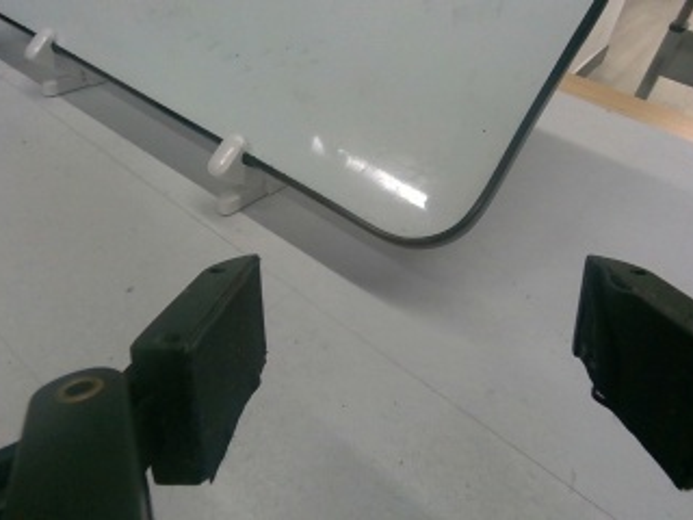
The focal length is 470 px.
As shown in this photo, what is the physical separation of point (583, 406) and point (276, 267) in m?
0.143

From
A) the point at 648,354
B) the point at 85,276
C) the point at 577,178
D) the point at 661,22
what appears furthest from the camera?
the point at 661,22

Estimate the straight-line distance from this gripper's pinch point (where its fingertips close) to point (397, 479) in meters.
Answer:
0.081

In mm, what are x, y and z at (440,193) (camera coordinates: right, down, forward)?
(39, -27, 191)

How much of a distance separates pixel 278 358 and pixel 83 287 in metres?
0.092

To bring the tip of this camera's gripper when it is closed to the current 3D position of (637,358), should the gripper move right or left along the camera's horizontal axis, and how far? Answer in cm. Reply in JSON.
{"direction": "right", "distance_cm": 3.4}

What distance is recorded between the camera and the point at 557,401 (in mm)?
180

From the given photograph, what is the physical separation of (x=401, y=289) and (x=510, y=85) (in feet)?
0.323

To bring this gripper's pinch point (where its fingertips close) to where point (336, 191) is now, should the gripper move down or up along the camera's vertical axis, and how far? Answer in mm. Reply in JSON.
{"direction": "up", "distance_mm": 36}

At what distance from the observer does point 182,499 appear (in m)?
0.150

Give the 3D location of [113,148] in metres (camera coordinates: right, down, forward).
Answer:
(-0.133, -0.064, 0.278)

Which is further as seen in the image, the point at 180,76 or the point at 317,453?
the point at 180,76

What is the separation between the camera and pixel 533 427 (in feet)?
0.563

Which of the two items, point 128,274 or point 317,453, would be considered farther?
point 128,274

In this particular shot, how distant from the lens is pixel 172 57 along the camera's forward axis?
0.851 feet

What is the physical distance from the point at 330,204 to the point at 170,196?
9.6 centimetres

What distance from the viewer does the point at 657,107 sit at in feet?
1.307

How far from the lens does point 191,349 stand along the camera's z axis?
69 mm

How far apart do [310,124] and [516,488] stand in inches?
6.72

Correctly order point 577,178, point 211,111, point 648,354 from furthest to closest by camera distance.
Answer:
point 577,178, point 211,111, point 648,354

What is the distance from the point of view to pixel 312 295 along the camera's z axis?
8.29 inches

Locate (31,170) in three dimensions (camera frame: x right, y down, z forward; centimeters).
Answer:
(-16.7, -4.8, 26.0)

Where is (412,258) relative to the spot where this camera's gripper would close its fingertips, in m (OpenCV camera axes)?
(0.016, -0.007, 0.118)

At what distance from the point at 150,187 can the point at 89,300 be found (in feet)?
0.250

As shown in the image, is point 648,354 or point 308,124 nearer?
point 648,354

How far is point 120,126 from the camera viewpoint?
0.968 ft

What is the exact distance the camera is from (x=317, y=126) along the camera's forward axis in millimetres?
218
